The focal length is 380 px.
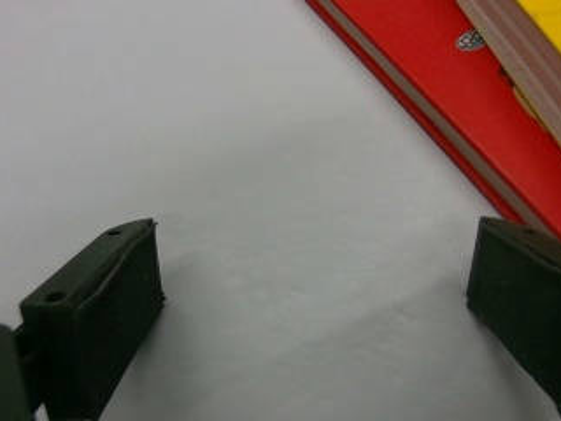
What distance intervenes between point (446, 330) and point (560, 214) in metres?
0.04

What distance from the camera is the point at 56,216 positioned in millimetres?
114

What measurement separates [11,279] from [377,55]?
0.440 feet

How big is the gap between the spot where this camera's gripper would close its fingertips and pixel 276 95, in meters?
0.06

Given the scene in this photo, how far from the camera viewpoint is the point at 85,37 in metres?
0.16

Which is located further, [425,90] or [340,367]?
[425,90]

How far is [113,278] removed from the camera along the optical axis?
69 millimetres

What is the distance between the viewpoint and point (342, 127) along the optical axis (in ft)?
0.42

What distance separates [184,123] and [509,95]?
4.16 inches

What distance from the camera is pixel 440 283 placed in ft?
0.33

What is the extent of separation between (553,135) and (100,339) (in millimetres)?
125

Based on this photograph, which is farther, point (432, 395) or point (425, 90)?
point (425, 90)

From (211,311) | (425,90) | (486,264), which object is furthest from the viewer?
(425,90)

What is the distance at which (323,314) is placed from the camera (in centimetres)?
9.8

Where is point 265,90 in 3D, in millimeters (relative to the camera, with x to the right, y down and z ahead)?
(-5, -44, 139)

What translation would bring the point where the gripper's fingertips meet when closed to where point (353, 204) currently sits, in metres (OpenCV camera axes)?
(0.011, -0.009, 0.001)

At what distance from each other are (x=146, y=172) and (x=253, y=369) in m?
0.07

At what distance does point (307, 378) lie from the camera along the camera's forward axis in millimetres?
91

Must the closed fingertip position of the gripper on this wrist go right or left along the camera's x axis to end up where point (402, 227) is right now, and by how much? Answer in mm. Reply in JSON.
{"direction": "right", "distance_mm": 25}

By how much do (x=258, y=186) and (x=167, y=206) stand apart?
0.03m

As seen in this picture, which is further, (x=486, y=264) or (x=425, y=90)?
(x=425, y=90)

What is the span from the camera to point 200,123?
13.1 cm

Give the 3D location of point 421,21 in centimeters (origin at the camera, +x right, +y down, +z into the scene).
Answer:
(5.1, -6.8, 13.6)

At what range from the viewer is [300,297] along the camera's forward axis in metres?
0.10

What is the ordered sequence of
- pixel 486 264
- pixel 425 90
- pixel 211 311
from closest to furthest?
pixel 486 264
pixel 211 311
pixel 425 90

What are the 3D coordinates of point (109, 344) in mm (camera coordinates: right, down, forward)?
(-31, 24, 68)

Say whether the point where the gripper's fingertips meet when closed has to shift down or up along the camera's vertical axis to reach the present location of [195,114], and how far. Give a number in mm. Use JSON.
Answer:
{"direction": "up", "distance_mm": 41}
